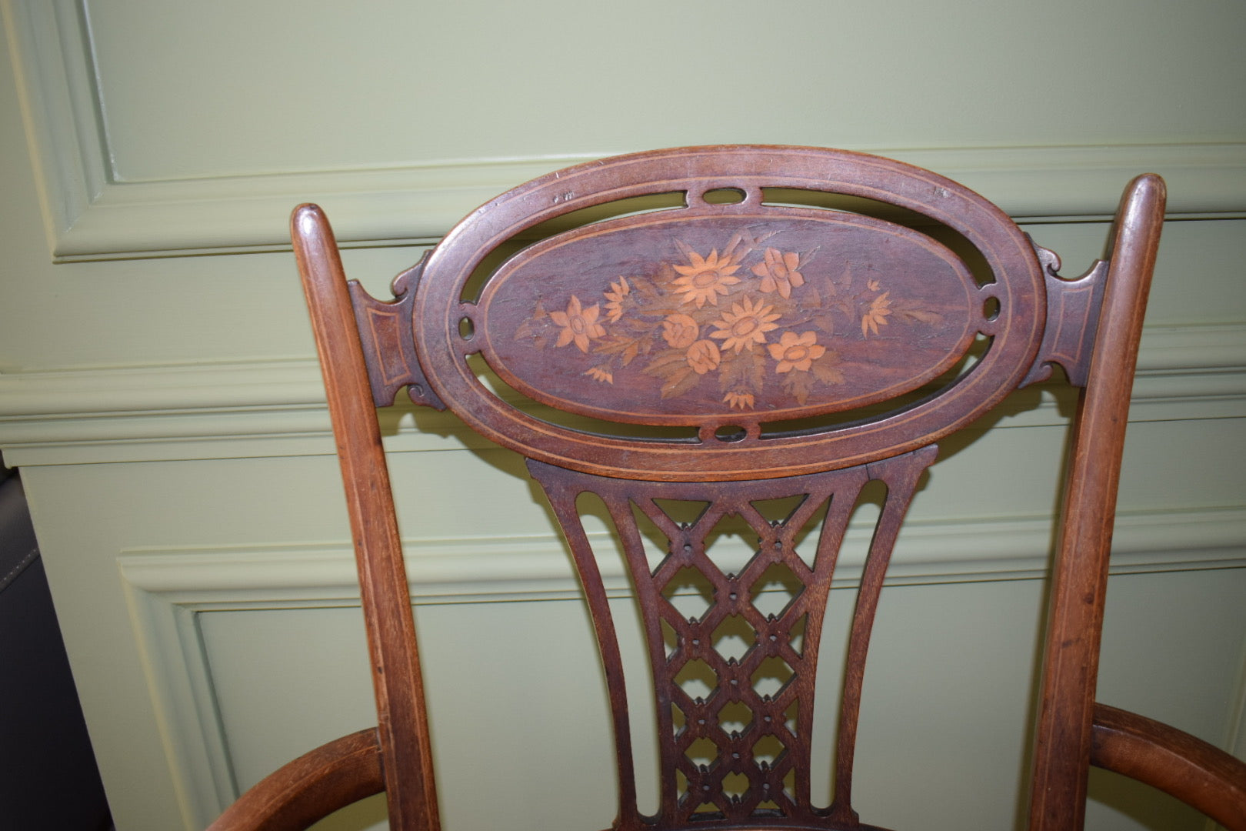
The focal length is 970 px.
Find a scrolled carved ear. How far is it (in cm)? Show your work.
Location: (393, 340)
Opposite edges: (393, 402), (394, 278)
Apparent size = sqrt((394 - 393)**2 + (402 - 278)**2) = 124 px
True size ~ 7.4 cm
Depth = focal length * true size / apparent size = 970 * 7.4 / 124 = 57.9 cm
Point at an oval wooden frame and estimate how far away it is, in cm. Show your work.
Location: (698, 181)
Opposite edges: (414, 325), (1042, 301)
Apparent size = sqrt((1042 - 414)**2 + (325 - 301)**2) = 628 px
True size ~ 37.1 cm
Depth = focal length * true size / apparent size = 970 * 37.1 / 628 = 57.3 cm
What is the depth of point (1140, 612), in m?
0.82
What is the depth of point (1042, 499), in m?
0.78
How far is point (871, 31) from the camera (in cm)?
66.7
